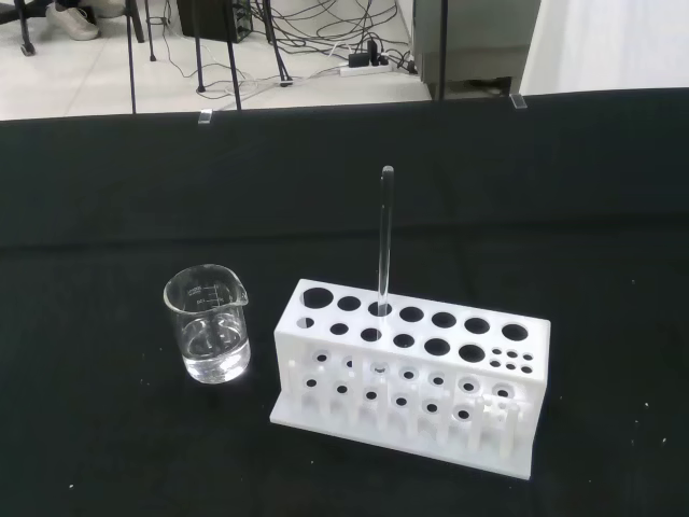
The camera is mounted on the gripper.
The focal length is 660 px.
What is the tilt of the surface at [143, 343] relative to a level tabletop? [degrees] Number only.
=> 0
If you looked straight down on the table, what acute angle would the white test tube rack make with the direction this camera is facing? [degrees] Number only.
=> 72
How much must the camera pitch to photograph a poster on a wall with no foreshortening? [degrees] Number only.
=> 41
